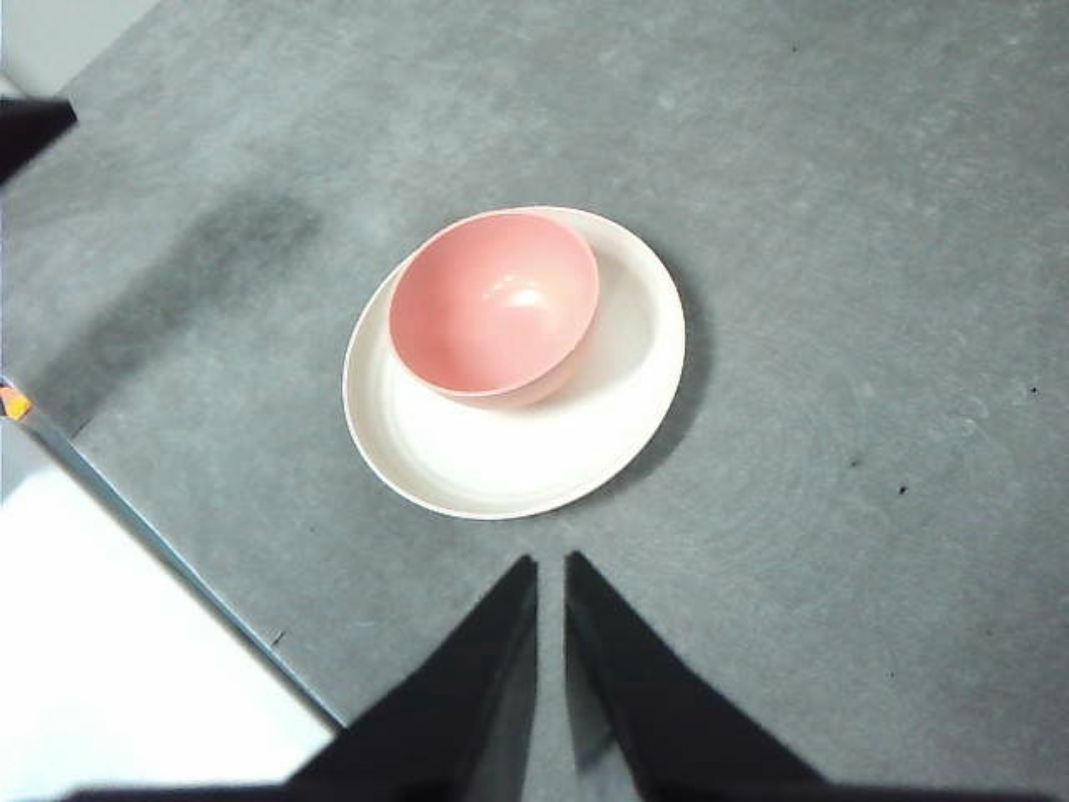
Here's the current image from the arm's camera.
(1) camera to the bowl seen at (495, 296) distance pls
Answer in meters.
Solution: Somewhere near 0.455 m.
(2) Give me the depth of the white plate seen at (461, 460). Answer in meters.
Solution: Close to 0.427 m.
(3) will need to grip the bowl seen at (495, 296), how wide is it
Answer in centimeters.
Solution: Somewhere near 10.9 cm.
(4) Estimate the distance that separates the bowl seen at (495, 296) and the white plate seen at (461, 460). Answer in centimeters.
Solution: About 10.3 cm.
